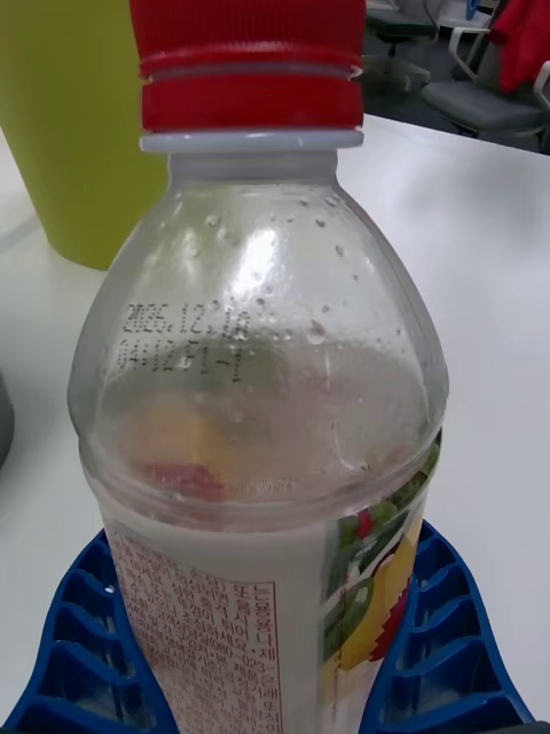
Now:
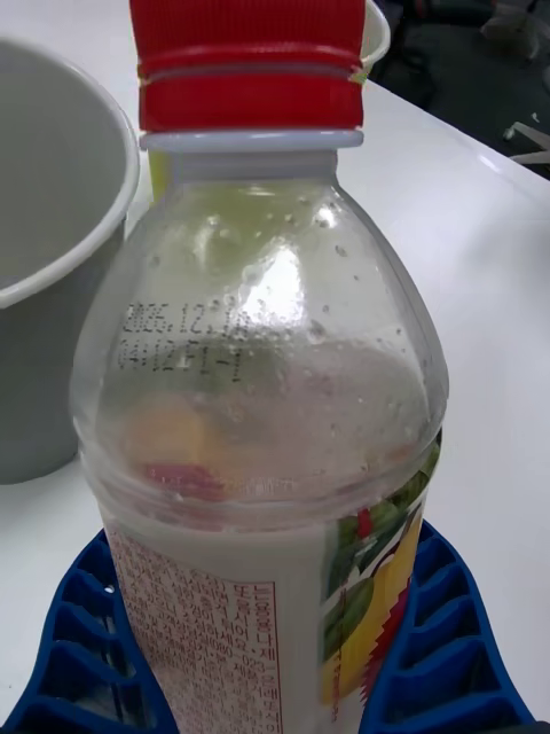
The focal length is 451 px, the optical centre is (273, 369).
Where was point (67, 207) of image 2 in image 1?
out of view
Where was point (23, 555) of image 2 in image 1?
out of view
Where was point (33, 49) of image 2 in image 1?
out of view
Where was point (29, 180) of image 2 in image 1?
out of view
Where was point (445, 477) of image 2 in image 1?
[461, 420]
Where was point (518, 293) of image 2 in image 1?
[470, 225]
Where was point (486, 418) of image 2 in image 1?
[484, 346]
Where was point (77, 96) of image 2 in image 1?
out of view
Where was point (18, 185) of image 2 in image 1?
out of view
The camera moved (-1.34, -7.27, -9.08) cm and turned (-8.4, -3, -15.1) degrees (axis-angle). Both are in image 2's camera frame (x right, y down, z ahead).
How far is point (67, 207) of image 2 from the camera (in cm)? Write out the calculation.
Same point in image 1: out of view, so can't triangulate
Depth ≈ 30.5 cm
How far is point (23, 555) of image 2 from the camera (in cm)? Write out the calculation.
Same point in image 1: out of view, so can't triangulate
Depth ≈ 31.6 cm
